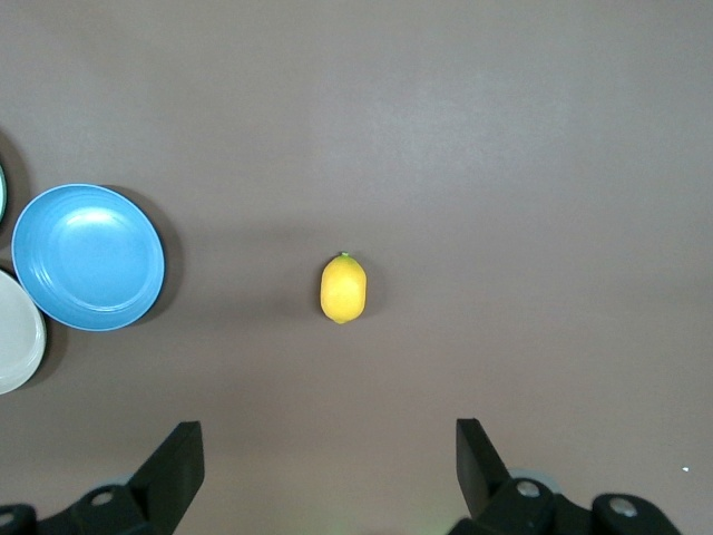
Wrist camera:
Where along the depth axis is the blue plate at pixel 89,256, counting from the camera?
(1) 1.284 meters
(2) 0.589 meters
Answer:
(2)
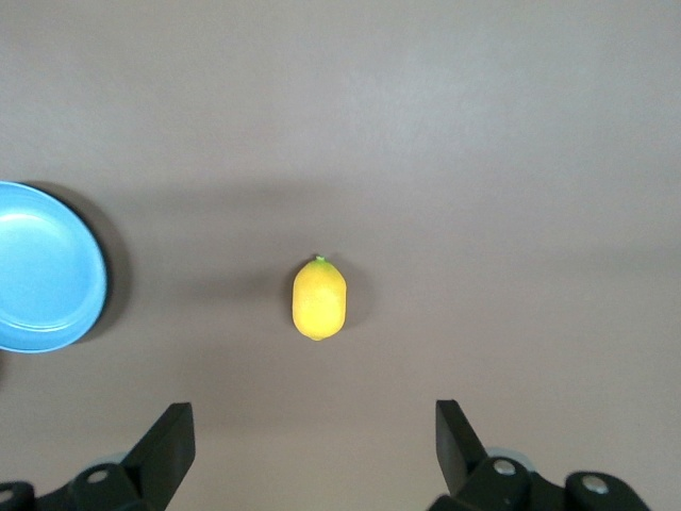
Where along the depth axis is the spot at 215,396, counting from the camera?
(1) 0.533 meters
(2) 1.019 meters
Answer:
(1)
